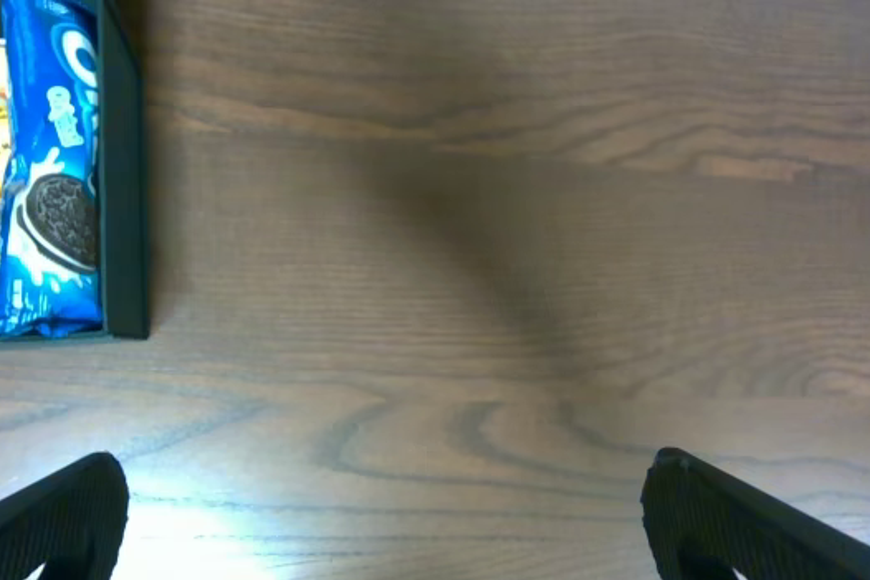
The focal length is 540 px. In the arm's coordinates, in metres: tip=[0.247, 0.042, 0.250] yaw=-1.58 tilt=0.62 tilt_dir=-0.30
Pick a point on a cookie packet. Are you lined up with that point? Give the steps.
Cookie packet: at (48, 304)
Going straight down, the gripper lands at: (299, 411)
Error right in the image ≈ -0.117 m
Error up in the image ≈ 0.051 m
Image right, in the arm's axes = (cos(yaw), sin(yaw)) = (cos(-1.58), sin(-1.58)) = (-0.009, -1.000)
Image up, in the arm's axes = (-sin(yaw), cos(yaw)) = (1.000, -0.009)
Move = error right × image right + error up × image up = -0.117 × (-0.009, -1.000) + 0.051 × (1.000, -0.009) = (0.052, 0.117) m
Target = tip + move = (0.247, 0.042) + (0.052, 0.117) = (0.299, 0.159) m
Distance to move = √(0.052² + 0.117²) = 0.128 m
Lined up (within 0.02 m)? 0.128 ≥ 0.02, so no
